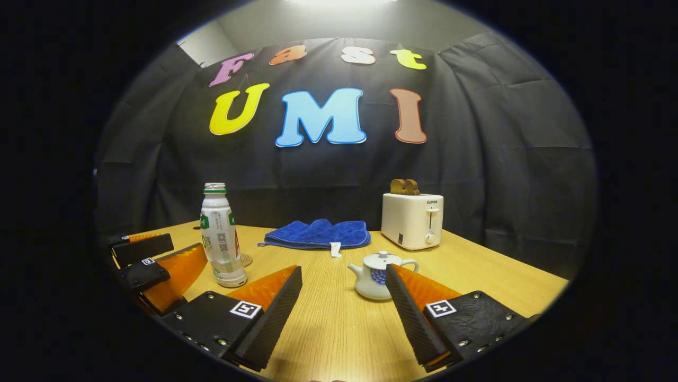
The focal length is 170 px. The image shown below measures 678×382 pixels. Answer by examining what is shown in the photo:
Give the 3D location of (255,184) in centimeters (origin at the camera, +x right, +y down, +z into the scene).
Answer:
(-35.1, -5.0, 62.1)

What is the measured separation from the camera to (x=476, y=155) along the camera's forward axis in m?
0.51

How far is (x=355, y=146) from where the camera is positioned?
623 mm

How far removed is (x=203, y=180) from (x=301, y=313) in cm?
73.8

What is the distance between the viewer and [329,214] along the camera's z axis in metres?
0.64

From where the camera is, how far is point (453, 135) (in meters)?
0.59

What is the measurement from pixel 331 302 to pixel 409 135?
0.69 meters

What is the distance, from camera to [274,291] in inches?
3.68

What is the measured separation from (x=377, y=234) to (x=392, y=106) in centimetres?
60.8

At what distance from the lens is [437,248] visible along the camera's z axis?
40.0 centimetres

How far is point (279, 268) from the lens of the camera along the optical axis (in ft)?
1.02

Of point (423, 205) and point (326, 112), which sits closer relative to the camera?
point (423, 205)

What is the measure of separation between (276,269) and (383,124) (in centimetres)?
67.5

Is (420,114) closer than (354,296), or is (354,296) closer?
(354,296)

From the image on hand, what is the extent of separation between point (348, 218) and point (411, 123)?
530 mm

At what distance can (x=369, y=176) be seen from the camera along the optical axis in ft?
2.07

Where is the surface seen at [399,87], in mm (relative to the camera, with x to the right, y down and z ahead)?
(278, -591, 617)

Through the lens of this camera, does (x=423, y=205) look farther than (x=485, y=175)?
No

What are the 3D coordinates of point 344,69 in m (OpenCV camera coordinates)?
(0.011, -0.720, 0.619)

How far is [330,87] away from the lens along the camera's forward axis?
61.8 centimetres

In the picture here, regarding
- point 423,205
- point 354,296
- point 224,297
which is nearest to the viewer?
point 224,297

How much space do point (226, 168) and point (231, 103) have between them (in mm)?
387

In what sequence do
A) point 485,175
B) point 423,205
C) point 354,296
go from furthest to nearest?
point 485,175
point 423,205
point 354,296
